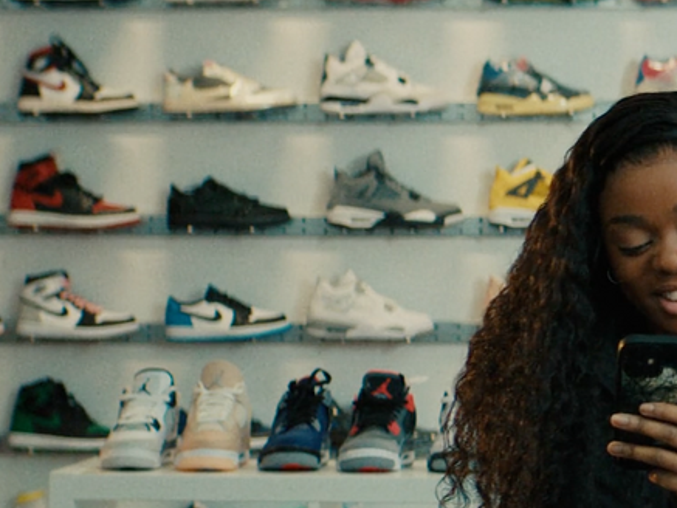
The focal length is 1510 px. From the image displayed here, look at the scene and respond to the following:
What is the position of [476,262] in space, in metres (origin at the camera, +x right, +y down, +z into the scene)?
(0.38, 0.02, 4.21)

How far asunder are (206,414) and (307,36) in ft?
6.12

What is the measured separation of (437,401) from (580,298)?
8.14 feet

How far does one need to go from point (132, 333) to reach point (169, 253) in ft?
0.81

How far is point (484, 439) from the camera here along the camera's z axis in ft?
5.89

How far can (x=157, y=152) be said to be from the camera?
4.44 metres

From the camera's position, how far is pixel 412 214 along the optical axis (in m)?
4.06

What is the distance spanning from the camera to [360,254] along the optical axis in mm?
4286

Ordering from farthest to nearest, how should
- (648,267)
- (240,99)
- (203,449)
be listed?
(240,99), (203,449), (648,267)

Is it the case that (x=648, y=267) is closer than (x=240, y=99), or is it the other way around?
(x=648, y=267)

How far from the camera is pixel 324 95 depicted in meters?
4.17

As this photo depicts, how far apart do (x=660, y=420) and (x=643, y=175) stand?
29cm

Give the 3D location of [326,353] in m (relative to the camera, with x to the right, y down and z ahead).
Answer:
(-0.03, 0.28, 4.30)

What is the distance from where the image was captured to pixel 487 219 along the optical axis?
13.4ft

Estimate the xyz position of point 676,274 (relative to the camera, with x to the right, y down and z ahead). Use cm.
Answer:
(36, 2, 159)

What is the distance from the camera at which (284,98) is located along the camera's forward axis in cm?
422

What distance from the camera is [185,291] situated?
4.39 meters

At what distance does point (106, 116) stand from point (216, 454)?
6.50ft

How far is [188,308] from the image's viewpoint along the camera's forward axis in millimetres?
4183

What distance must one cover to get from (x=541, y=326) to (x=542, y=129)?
253 centimetres

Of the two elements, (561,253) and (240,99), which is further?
(240,99)

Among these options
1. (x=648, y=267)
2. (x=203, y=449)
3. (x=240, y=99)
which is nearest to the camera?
(x=648, y=267)

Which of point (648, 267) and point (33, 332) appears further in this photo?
point (33, 332)
